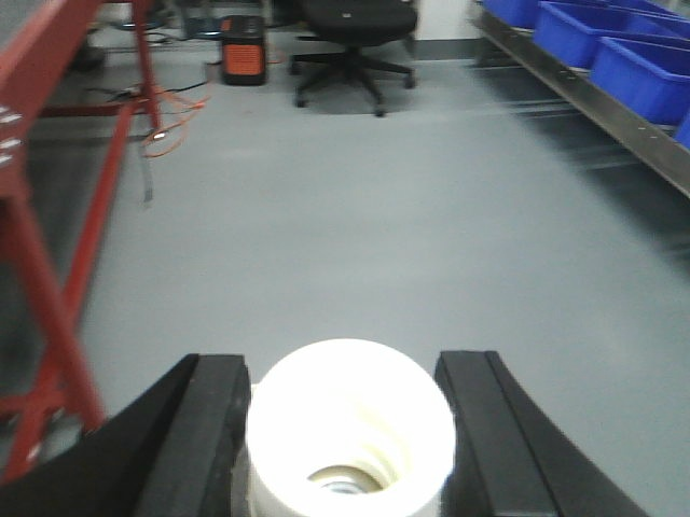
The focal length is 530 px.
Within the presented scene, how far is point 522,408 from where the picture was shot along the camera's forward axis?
0.093 m

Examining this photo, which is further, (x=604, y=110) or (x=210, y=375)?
(x=604, y=110)

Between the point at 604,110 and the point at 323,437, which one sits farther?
the point at 604,110

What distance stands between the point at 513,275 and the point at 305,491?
1697 mm

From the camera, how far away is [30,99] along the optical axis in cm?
84.8

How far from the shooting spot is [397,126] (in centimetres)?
239.6

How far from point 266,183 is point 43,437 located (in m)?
1.126

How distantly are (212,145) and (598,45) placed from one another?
1545 mm

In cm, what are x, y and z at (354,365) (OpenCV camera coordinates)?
(0.4, 2.7, 11.0)

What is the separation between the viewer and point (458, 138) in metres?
2.336

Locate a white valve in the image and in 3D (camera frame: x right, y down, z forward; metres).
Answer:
[350,425], at (0.004, 0.040, 0.110)

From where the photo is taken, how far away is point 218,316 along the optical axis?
1500 millimetres

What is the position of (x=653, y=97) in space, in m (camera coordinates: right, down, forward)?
(1.021, -0.437, 1.704)

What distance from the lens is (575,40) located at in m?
2.089

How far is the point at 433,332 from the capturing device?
1491 millimetres

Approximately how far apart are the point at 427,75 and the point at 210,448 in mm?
2943

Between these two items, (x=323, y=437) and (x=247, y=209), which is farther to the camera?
(x=247, y=209)

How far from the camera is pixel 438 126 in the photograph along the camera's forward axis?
2410 millimetres
